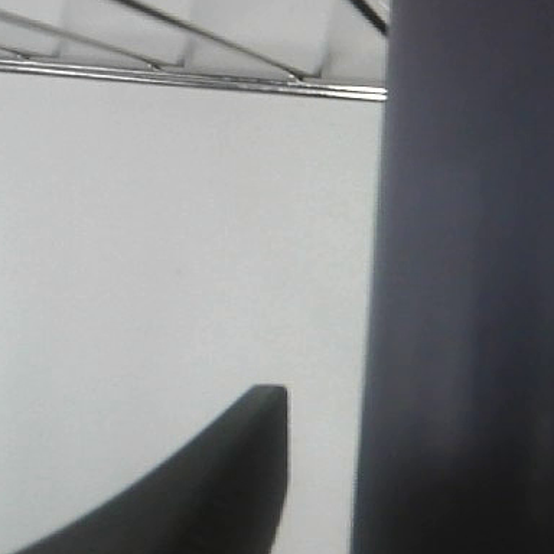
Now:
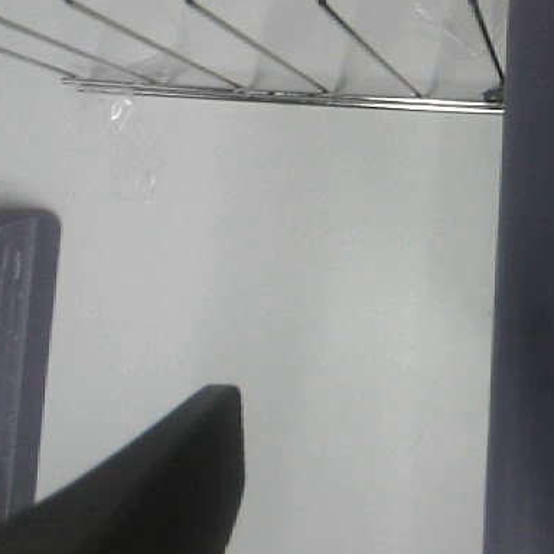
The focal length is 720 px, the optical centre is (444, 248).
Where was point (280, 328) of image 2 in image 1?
[120, 412]
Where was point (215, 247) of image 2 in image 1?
[20, 297]
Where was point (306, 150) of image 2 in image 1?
[140, 158]
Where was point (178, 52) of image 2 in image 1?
out of view
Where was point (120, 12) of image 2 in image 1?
out of view
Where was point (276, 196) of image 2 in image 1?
[101, 226]
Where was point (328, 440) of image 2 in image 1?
out of view
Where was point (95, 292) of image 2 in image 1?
out of view
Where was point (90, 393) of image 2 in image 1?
out of view
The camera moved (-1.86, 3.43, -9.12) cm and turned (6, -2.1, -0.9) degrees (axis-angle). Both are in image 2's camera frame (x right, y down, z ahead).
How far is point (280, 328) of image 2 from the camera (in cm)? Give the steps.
Match in image 1: (120, 412)
Lens distortion: small
Without the rotation = (120, 412) rotated by (-6, 2.1, 0.9) degrees = (139, 485)
Disparity in y = 485 - 328 = 157 px
Pixels from centre = 485 - 248 = 237 px
Depth = (focal length × move down - pixels from centre × move ahead) / disparity = (720 × 3.43 - 237 × (-9.12)) / 157 = (2469.6 - (-2161.44)) / 157 = 4631.04 / 157 = 29.5 cm
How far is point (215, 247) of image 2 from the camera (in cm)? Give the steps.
Match in image 1: (20, 297)
Lens distortion: small
Without the rotation = (20, 297) rotated by (-6, 2.1, 0.9) degrees = (49, 365)
Disparity in x = 49 - 215 = -166 px
Pixels from centre = 49 - 444 = -395 px
Depth = (focal length × move right - pixels from centre × move ahead) / disparity = (720 × (-1.86) - (-395) × (-9.12)) / (-166) = (-1339.2 - 3602.4) / (-166) = -4941.6 / (-166) = 29.8 cm
